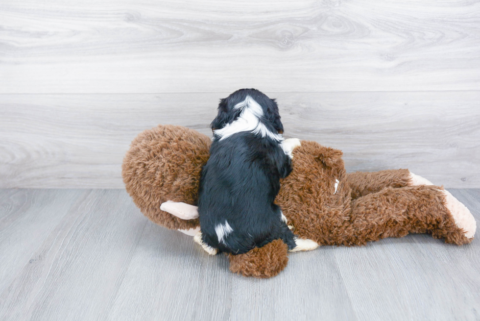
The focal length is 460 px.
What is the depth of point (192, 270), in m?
0.741
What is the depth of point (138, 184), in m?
0.741
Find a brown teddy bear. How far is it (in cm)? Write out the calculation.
Pixel: (298, 198)
Edge pixels: (122, 174), (474, 223)
Size in the image = √((474 − 122)² + (223 − 174)²) = 355 px
Real size ≈ 59.1 cm
Distance = focal length × real size ÷ size in the image = 460 × 59.1 ÷ 355 = 76.6 cm
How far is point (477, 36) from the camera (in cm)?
87.5
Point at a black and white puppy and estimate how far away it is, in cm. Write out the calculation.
Pixel: (244, 176)
Edge pixels: (238, 252), (252, 89)
Size in the image = √((252 − 238)² + (252 − 89)²) = 164 px
Real size ≈ 25.3 cm
Distance = focal length × real size ÷ size in the image = 460 × 25.3 ÷ 164 = 71.0 cm
